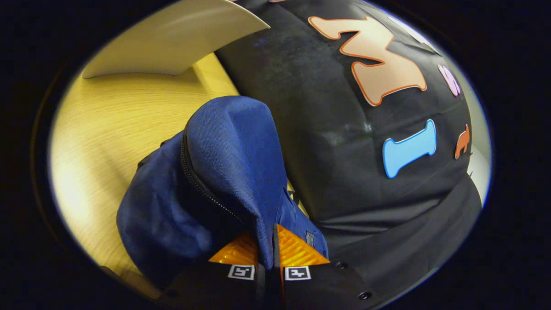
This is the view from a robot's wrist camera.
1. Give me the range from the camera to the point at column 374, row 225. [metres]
The point at column 374, row 225 sits about 0.493 metres away.
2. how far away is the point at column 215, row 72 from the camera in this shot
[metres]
0.317 metres, roughly.
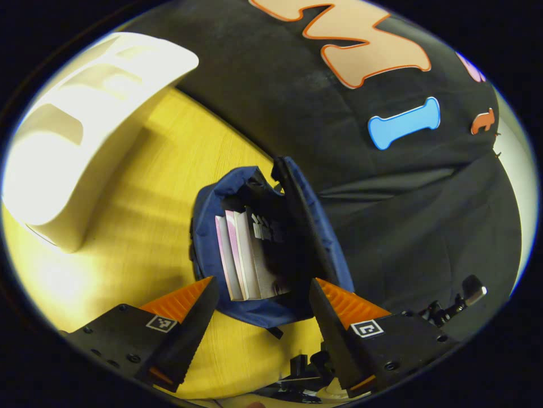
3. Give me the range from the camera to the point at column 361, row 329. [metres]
The point at column 361, row 329 sits about 0.059 metres away.
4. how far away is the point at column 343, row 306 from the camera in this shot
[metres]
0.091 metres, roughly.
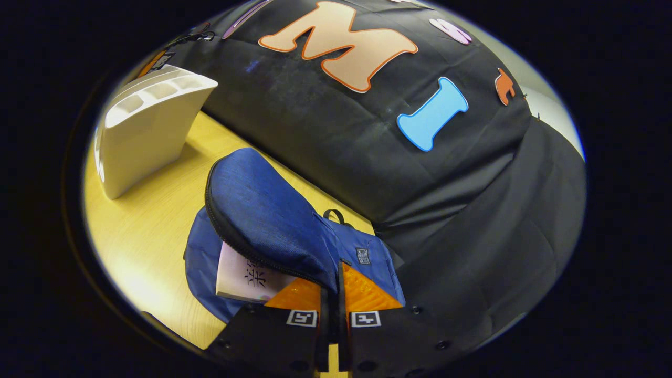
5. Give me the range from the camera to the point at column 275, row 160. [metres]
The point at column 275, row 160 sits about 0.494 metres away.
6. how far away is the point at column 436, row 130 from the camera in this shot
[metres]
0.429 metres, roughly.
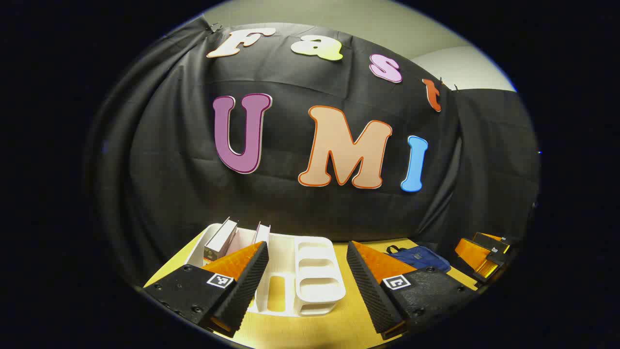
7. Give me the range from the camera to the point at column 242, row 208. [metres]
The point at column 242, row 208 sits about 0.548 metres away.
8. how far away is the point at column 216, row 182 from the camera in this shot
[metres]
0.508 metres, roughly.
